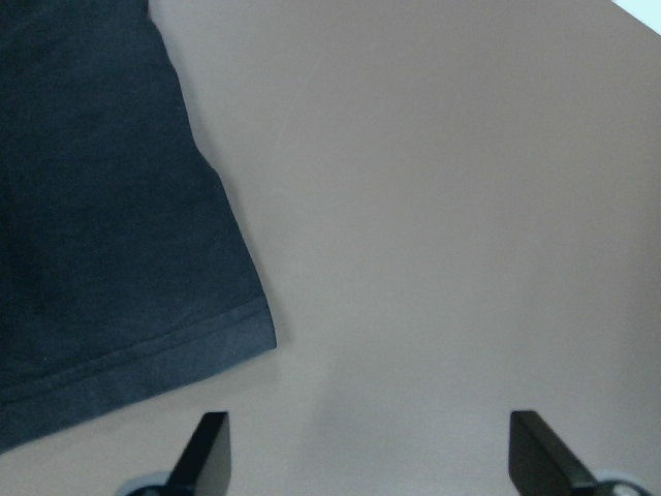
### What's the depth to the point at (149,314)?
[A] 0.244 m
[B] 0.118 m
A

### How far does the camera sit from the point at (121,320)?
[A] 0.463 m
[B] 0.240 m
B

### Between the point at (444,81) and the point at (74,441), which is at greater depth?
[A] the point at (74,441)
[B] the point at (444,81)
B

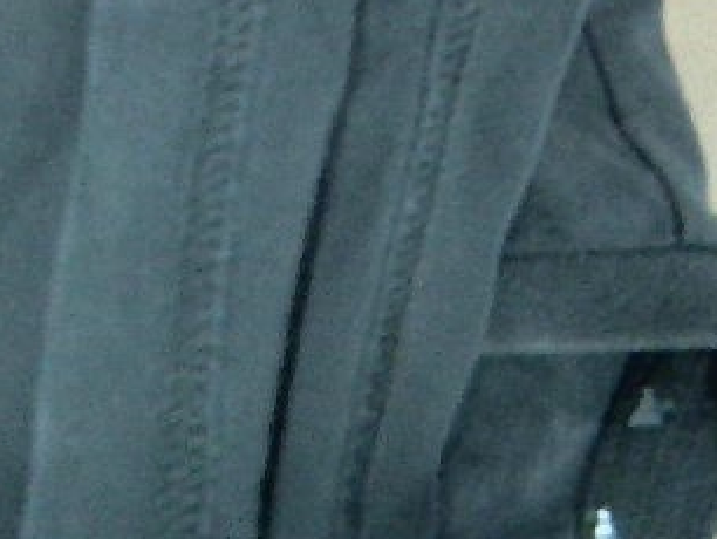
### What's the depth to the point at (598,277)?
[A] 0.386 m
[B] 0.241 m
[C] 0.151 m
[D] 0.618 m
C

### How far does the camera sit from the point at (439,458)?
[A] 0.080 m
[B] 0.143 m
B

